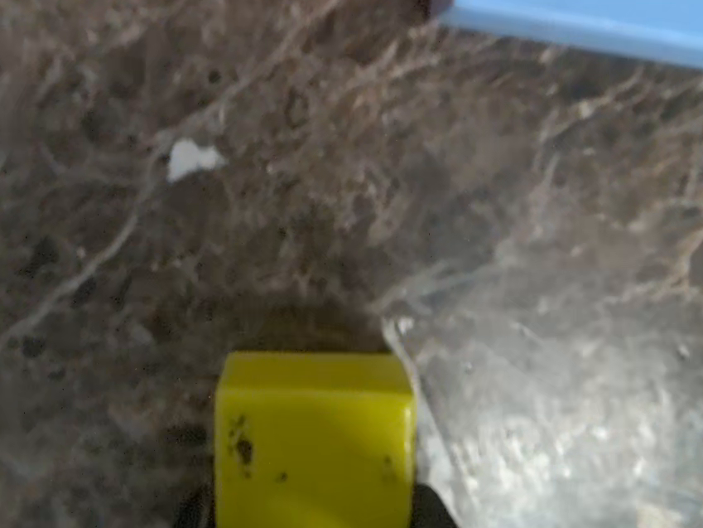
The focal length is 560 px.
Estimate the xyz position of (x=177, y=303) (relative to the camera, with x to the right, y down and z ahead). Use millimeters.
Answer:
(-29, 6, 91)

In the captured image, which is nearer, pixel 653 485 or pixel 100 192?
pixel 100 192

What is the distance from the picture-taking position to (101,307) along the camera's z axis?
0.09m

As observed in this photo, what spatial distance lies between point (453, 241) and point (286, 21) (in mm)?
42

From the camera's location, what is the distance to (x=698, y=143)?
0.09 meters

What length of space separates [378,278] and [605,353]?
40 mm

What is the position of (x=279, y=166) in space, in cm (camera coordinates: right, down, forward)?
(-1.2, -1.5, 8.7)

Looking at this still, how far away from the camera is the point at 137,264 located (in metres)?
0.09

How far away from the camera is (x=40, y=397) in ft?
0.30

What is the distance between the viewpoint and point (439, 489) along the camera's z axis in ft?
0.34

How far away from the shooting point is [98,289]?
89mm

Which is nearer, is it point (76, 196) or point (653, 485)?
point (76, 196)

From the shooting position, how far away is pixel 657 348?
0.327 feet

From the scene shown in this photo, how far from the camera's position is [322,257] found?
0.09 meters

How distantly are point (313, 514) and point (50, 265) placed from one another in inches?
2.14

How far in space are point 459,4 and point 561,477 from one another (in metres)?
0.08

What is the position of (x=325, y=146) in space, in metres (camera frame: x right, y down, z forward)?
(-0.005, -0.018, 0.087)

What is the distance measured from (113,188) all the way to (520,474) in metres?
0.08

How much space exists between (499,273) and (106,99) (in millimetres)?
68

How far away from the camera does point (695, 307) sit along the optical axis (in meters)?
0.10
